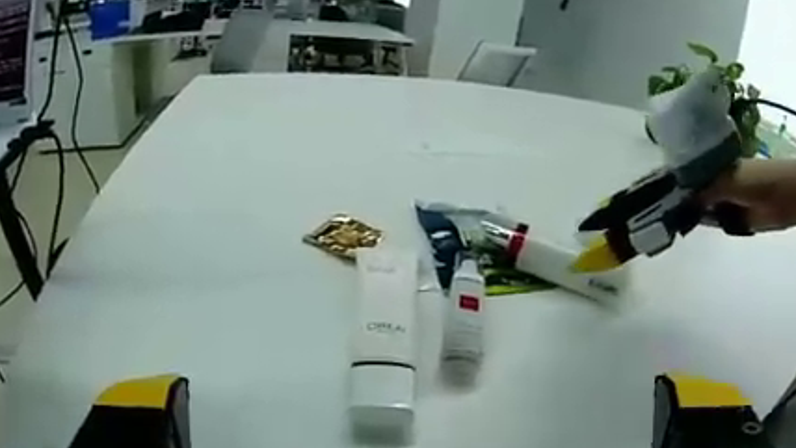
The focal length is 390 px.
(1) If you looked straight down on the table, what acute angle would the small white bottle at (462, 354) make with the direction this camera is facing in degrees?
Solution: 5
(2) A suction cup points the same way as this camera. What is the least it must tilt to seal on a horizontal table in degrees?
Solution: 58
